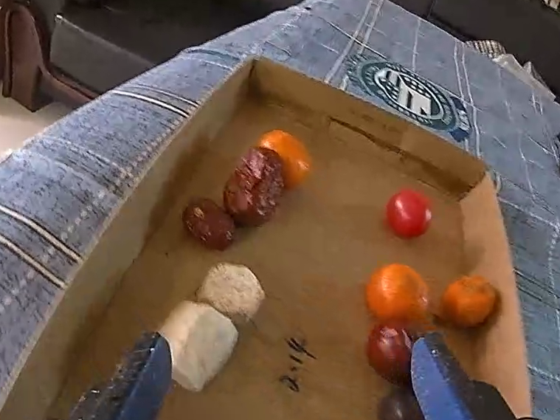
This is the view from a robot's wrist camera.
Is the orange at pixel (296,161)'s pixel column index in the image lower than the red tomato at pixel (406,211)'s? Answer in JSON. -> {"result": "yes"}
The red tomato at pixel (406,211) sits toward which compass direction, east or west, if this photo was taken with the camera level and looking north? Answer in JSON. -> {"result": "east"}
